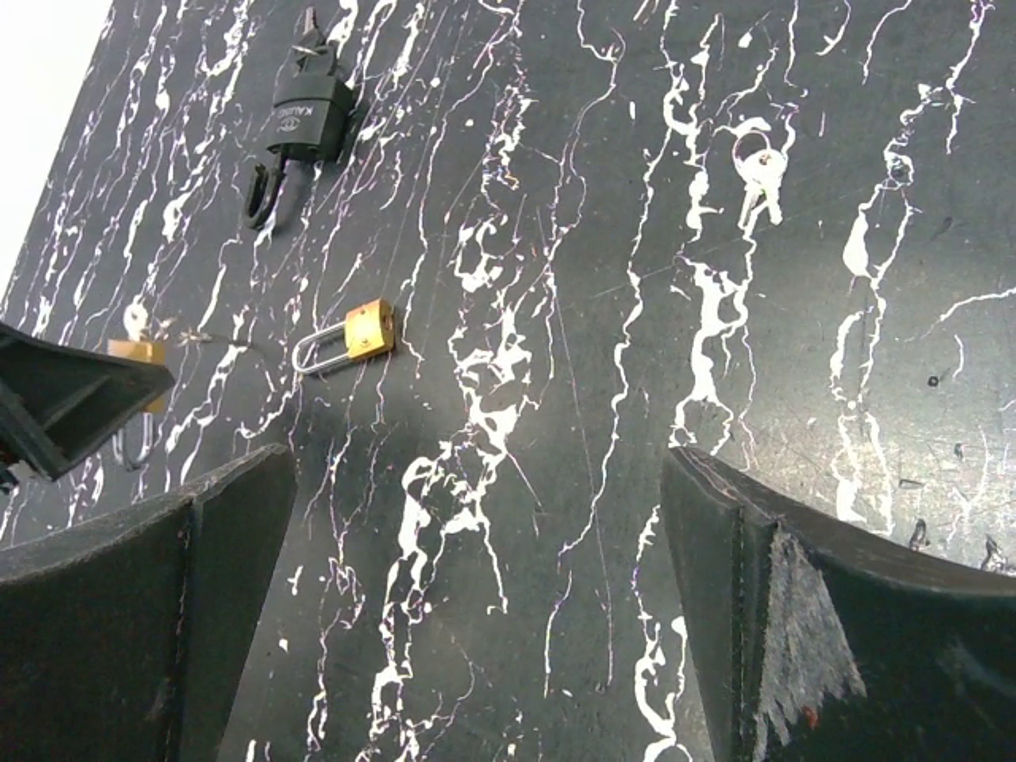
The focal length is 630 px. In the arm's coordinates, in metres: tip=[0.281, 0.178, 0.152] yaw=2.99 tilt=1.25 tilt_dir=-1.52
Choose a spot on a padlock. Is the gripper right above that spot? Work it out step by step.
Padlock: pixel (369, 326)
Spot straight below the gripper: (649, 514)
Error right in the image ≈ -0.146 m
Error up in the image ≈ 0.111 m
Image right, in the arm's axes = (cos(yaw), sin(yaw)) = (cos(2.99), sin(2.99)) = (-0.989, 0.151)
Image up, in the arm's axes = (-sin(yaw), cos(yaw)) = (-0.151, -0.989)
Move = error right * image right + error up * image up = -0.146 * (-0.989, 0.151) + 0.111 * (-0.151, -0.989) = (0.128, -0.132) m
New position = tip + move = (0.281, 0.178) + (0.128, -0.132) = (0.409, 0.046) m
Distance to move = sqrt(0.128^2 + (-0.132)^2) = 0.184 m
Lined up (within 0.02 m)? 0.184 >= 0.02, so no
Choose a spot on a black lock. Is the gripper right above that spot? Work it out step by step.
Black lock: pixel (311, 103)
Spot straight below the gripper: (649, 514)
Error right in the image ≈ -0.195 m
Error up in the image ≈ 0.275 m
Image right, in the arm's axes = (cos(yaw), sin(yaw)) = (cos(2.99), sin(2.99)) = (-0.989, 0.151)
Image up, in the arm's axes = (-sin(yaw), cos(yaw)) = (-0.151, -0.989)
Move = error right * image right + error up * image up = -0.195 * (-0.989, 0.151) + 0.275 * (-0.151, -0.989) = (0.151, -0.301) m
New position = tip + move = (0.281, 0.178) + (0.151, -0.301) = (0.432, -0.123) m
Distance to move = sqrt(0.151^2 + (-0.301)^2) = 0.337 m
Lined up (within 0.02 m)? 0.337 >= 0.02, so no
